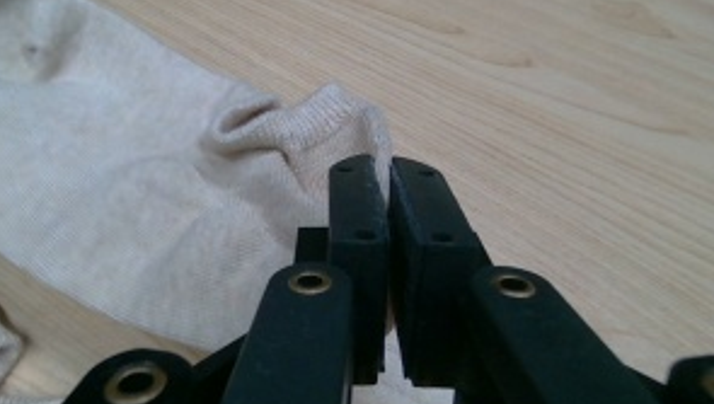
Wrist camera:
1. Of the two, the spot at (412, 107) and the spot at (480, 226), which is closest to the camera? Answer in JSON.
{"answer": "spot at (480, 226)"}
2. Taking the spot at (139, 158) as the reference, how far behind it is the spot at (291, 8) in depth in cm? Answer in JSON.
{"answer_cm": 9.0}
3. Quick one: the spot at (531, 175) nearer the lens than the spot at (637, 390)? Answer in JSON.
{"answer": false}
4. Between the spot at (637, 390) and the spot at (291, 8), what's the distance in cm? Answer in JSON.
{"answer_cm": 21.4}
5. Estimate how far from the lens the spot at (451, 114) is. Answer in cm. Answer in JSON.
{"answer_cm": 20.2}
